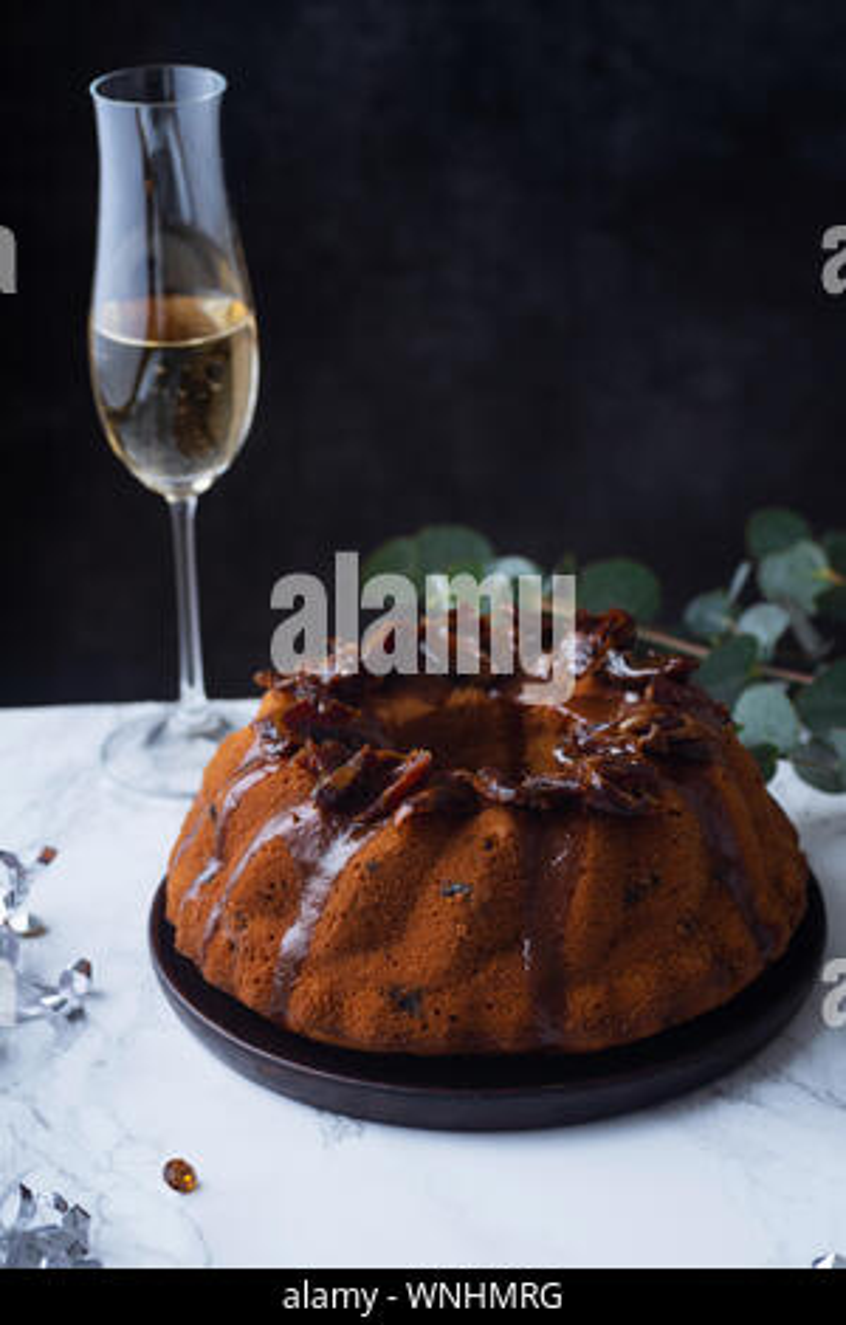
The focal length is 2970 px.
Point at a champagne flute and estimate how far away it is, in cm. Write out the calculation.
Pixel: (167, 359)
Endpoints: (162, 66), (179, 793)
Span in pixels = √((179 - 162)² + (793 - 66)²) = 727 px
Physical span ≈ 26.9 cm
Distance from the camera = focal length · physical span / span in pixels = 2970 · 26.9 / 727 = 109.9 cm
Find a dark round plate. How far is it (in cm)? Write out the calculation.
Pixel: (489, 1078)
Endpoints: (218, 1055), (782, 1027)
Span in pixels = √((782 - 218)² + (1055 - 1027)²) = 565 px
Physical span ≈ 17.5 cm
Distance from the camera = focal length · physical span / span in pixels = 2970 · 17.5 / 565 = 92.0 cm
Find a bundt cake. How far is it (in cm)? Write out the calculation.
Pixel: (489, 861)
Endpoints: (167, 878), (793, 844)
Span in pixels = √((793 - 167)² + (878 - 844)²) = 627 px
Physical span ≈ 19.6 cm
Distance from the camera = focal length · physical span / span in pixels = 2970 · 19.6 / 627 = 92.8 cm
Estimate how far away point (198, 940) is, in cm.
96.2
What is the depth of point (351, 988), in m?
0.922
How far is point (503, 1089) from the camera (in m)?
0.909
